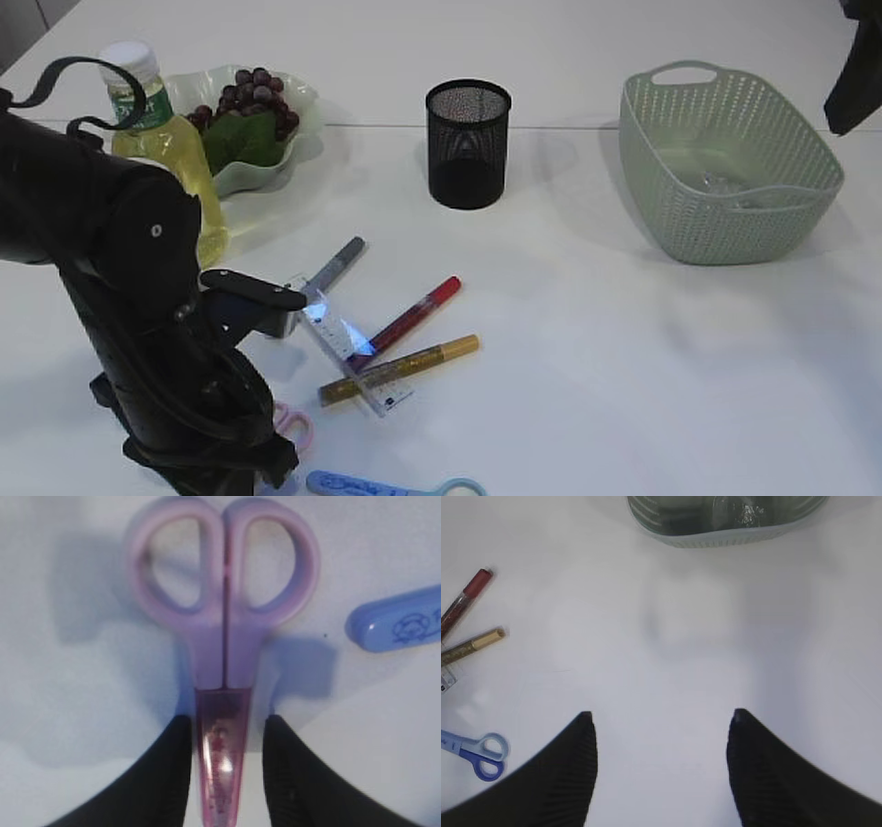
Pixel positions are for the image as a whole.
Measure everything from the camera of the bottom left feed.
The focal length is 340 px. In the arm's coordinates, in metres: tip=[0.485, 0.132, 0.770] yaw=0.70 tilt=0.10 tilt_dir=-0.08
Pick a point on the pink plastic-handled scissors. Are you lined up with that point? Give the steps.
Pink plastic-handled scissors: at (222, 668)
Spot straight below the gripper: (228, 750)
Error right in the picture ≈ -0.002 m
Error up in the picture ≈ 0.033 m
Picture right, in the arm's axes = (cos(yaw), sin(yaw)) = (cos(0.70), sin(0.70)) = (0.765, 0.644)
Picture up, in the arm's axes = (-sin(yaw), cos(yaw)) = (-0.644, 0.765)
Move = error right · picture right + error up · picture up = -0.002 · (0.765, 0.644) + 0.033 · (-0.644, 0.765) = (-0.023, 0.024) m
New position = tip + move = (0.485, 0.132) + (-0.023, 0.024) = (0.462, 0.156) m
Distance to move = √((-0.023)² + 0.024²) = 0.033 m
Lined up (within 0.02 m)? 0.033 ≥ 0.02, so no
